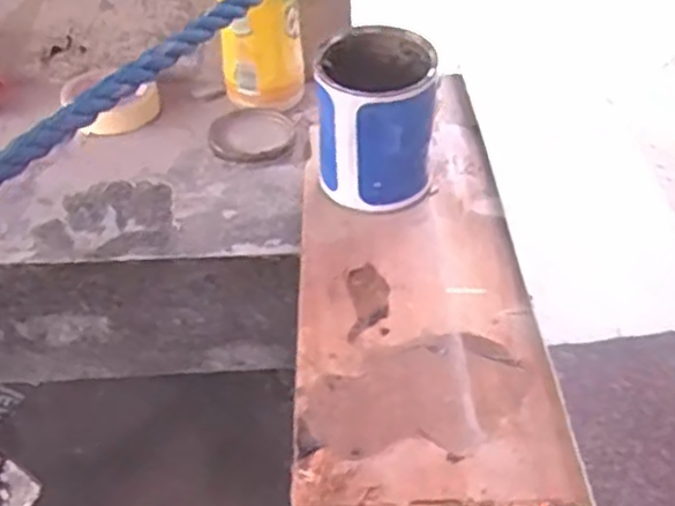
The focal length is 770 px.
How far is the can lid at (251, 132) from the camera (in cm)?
77.3
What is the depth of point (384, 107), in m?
0.610
